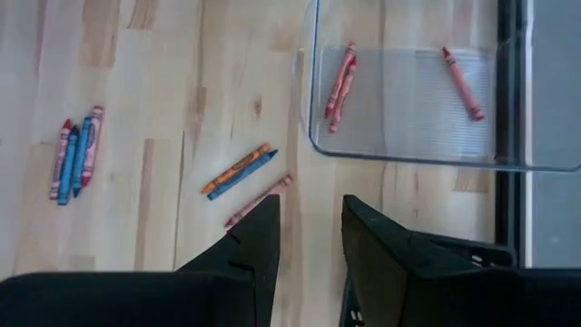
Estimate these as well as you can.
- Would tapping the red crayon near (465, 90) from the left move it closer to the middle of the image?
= no
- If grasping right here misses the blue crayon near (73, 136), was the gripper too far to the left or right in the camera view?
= right
